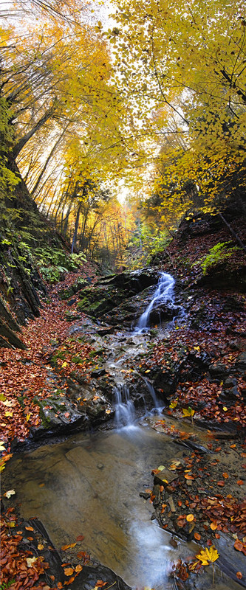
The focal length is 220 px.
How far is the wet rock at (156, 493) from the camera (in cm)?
336.5
